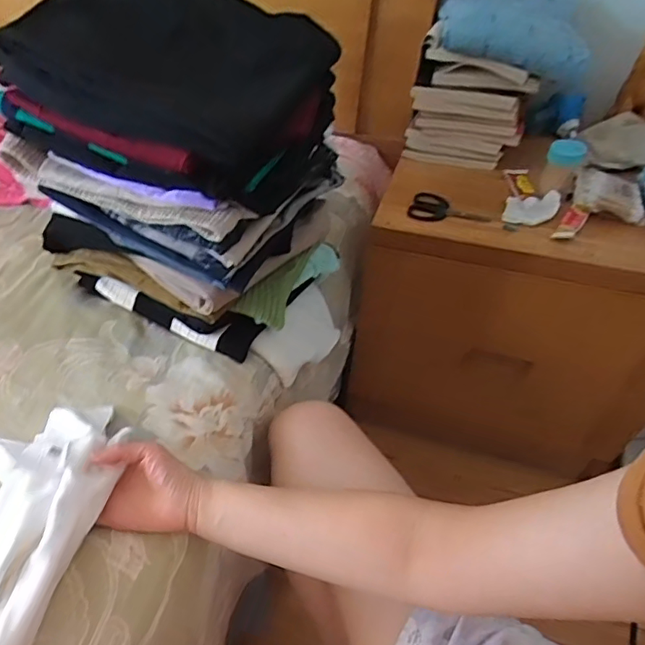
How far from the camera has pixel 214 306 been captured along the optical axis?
64.7cm

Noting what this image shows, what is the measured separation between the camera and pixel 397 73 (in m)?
0.997

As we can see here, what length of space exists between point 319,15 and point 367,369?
580mm

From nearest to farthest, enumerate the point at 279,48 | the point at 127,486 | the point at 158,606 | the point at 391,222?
1. the point at 158,606
2. the point at 127,486
3. the point at 279,48
4. the point at 391,222

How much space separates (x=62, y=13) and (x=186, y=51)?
14.6 centimetres

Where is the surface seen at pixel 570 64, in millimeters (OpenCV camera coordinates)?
(324, -336, 884)

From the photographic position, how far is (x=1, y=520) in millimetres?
437

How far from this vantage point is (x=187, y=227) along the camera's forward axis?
0.577 meters

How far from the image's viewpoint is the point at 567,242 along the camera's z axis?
827 millimetres

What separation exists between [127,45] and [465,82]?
1.660ft

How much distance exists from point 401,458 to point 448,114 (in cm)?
62.4

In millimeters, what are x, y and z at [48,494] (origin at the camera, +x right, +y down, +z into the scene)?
(-257, 161, 457)

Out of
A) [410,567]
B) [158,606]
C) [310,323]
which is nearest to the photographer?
[410,567]

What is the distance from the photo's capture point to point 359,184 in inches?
40.52

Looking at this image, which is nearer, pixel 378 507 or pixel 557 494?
pixel 557 494

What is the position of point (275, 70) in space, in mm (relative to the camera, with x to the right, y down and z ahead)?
(-57, -256, 627)

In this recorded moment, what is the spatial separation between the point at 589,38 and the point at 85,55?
2.387 feet

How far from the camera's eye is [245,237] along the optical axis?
2.042 ft

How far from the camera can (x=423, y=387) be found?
3.371ft

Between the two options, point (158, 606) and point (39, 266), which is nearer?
point (158, 606)

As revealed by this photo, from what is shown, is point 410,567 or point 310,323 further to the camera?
point 310,323

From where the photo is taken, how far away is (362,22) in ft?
3.095

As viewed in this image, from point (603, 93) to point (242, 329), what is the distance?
0.704 meters
